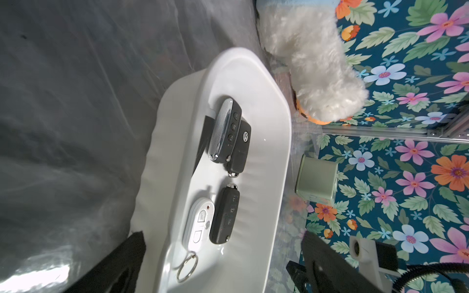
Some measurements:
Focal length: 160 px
<question>How far past the fingertips, in the pointing direction, is the white remote near 202,210 in centimetres? Return JSON.</question>
<answer>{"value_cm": 6.3}</answer>
<question>Say how far the tool tip is from the car key near 227,203. I need it in centimetres. Return JSON.</question>
<answer>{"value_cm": 9.7}</answer>
<question>gripper axis vs the white remote near 202,210: inside 2 centimeters? Return JSON.</question>
<answer>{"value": false}</answer>
